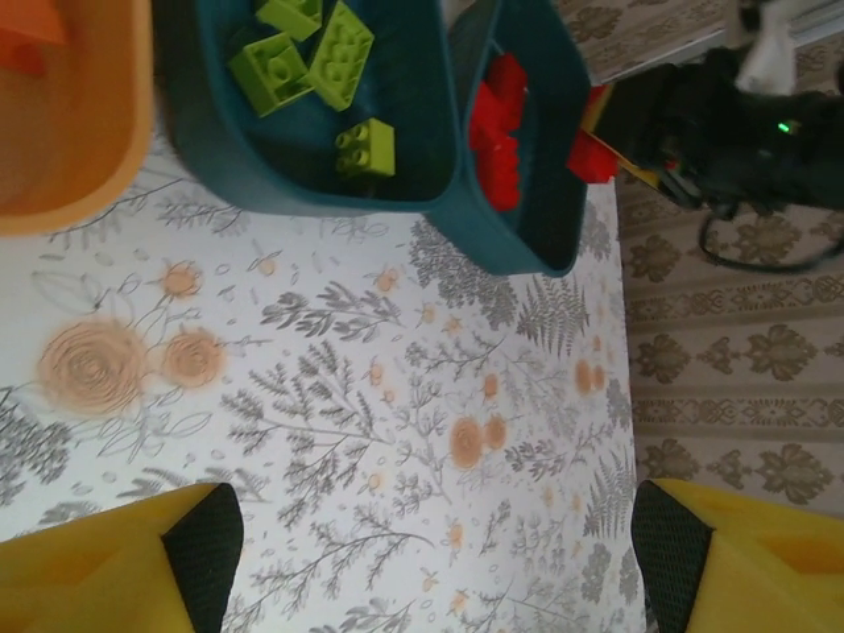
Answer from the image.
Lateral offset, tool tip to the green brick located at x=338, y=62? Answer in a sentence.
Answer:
It's 5.8 centimetres to the left.
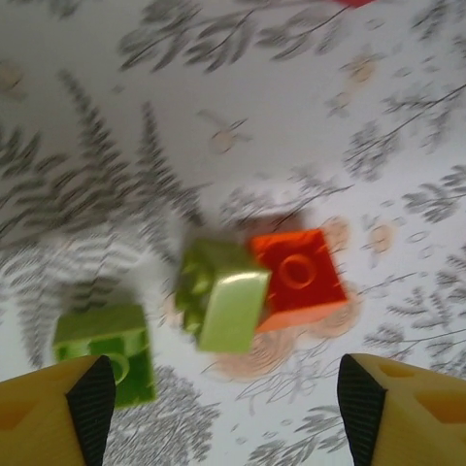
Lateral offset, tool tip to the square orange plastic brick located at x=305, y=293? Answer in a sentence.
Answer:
It's 3.0 centimetres to the right.
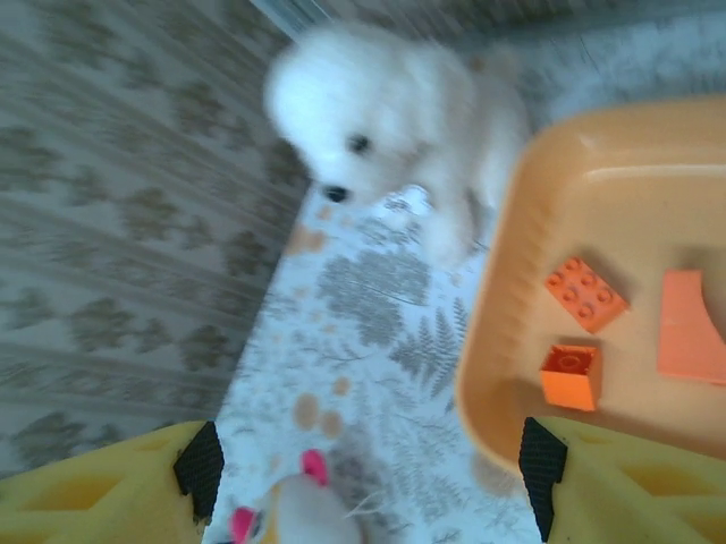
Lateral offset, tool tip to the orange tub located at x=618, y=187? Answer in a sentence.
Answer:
It's 19.1 centimetres to the right.
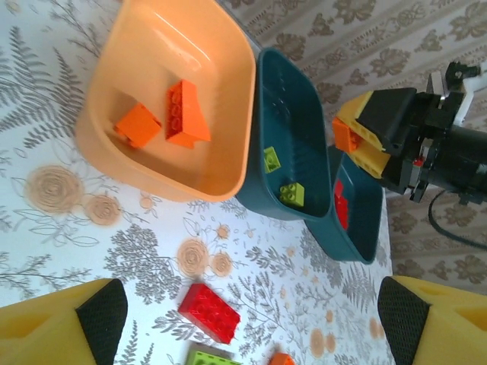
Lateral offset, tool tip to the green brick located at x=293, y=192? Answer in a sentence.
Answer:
It's 6.7 centimetres to the right.
